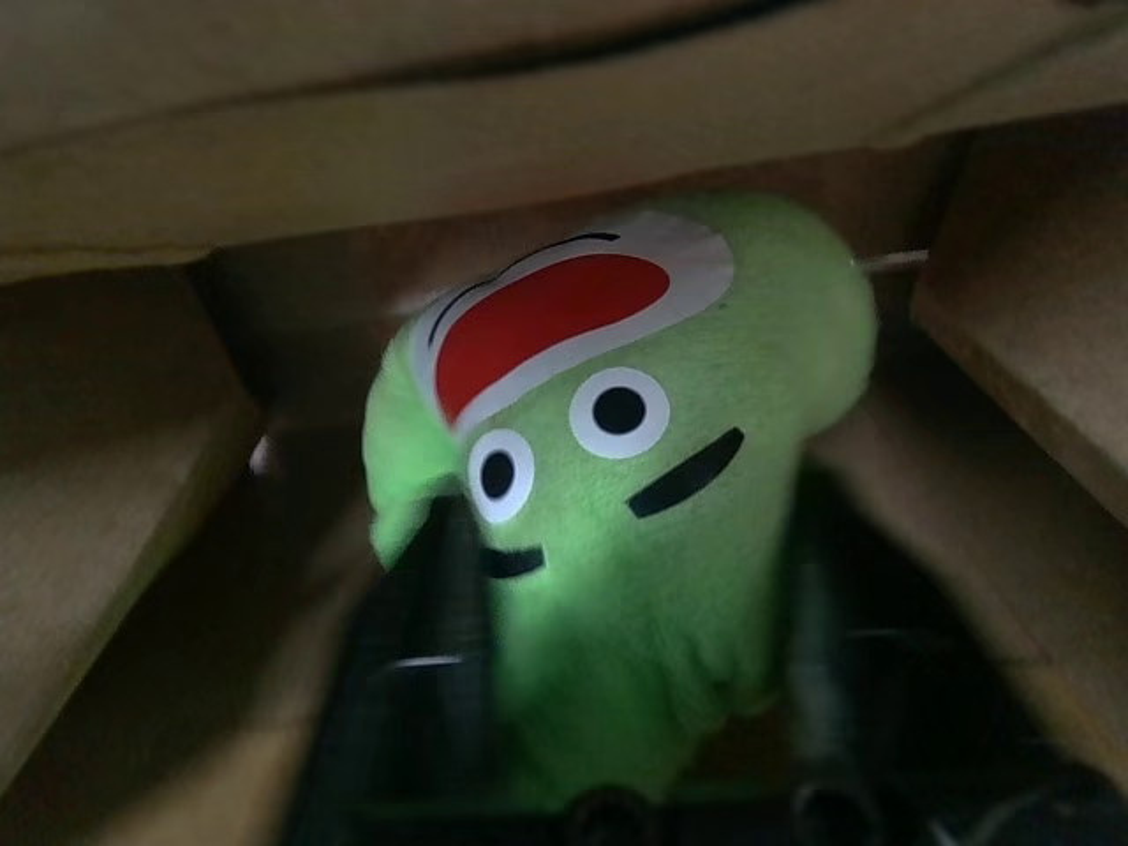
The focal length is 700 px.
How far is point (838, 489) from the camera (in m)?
0.086
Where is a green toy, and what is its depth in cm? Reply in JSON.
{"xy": [621, 395], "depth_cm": 8.3}
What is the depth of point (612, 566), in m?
0.080
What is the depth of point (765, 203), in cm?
10.6
